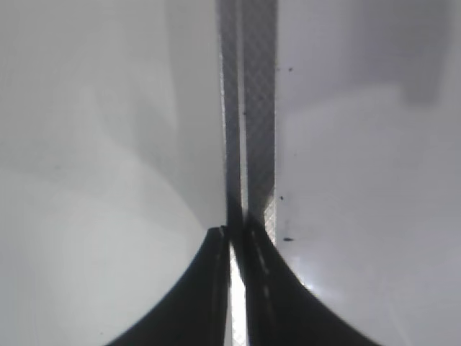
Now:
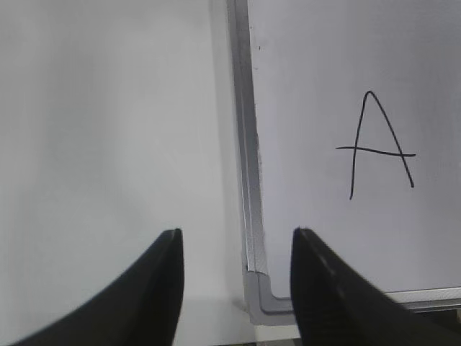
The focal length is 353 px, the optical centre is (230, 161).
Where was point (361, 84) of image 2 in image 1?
out of view
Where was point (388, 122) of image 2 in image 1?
out of view
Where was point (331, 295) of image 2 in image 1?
on the gripper
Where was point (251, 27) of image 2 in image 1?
[281, 179]
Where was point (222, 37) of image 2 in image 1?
[207, 193]
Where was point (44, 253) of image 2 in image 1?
out of view
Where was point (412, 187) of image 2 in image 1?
out of view
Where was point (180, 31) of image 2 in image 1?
[95, 179]
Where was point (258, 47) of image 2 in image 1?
[297, 224]
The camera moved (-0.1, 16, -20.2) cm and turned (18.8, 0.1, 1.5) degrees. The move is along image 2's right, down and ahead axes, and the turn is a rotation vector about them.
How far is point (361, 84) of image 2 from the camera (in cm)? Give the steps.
In image 1: out of view, so can't triangulate
Depth ≈ 31.4 cm
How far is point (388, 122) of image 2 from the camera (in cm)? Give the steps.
In image 1: out of view, so can't triangulate
Depth ≈ 31.6 cm
